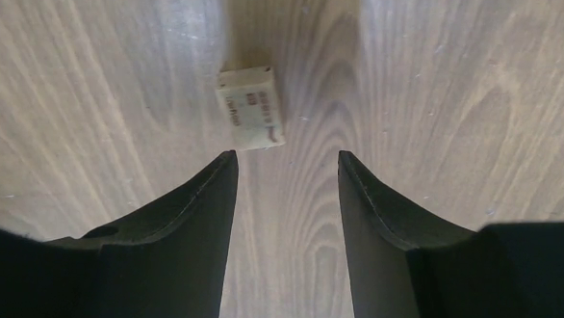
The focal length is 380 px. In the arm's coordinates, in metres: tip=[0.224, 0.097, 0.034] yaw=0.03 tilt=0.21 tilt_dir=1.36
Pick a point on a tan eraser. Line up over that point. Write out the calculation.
Tan eraser: pixel (249, 108)
Spot straight below the gripper: (285, 140)
Gap right in the picture ≈ -0.013 m
Gap up in the picture ≈ 0.017 m
Picture right, in the arm's axes = (cos(yaw), sin(yaw)) = (cos(0.03), sin(0.03)) = (1.000, 0.030)
Picture up, in the arm's axes = (-sin(yaw), cos(yaw)) = (-0.030, 1.000)
Move = gap right × picture right + gap up × picture up = -0.013 × (1.000, 0.030) + 0.017 × (-0.030, 1.000) = (-0.014, 0.017) m
Goal = tip + move = (0.224, 0.097) + (-0.014, 0.017) = (0.210, 0.114) m
Distance to move = √((-0.014)² + 0.017²) = 0.022 m
Lined up before the move (within 0.02 m)? 0.022 ≥ 0.02, so no
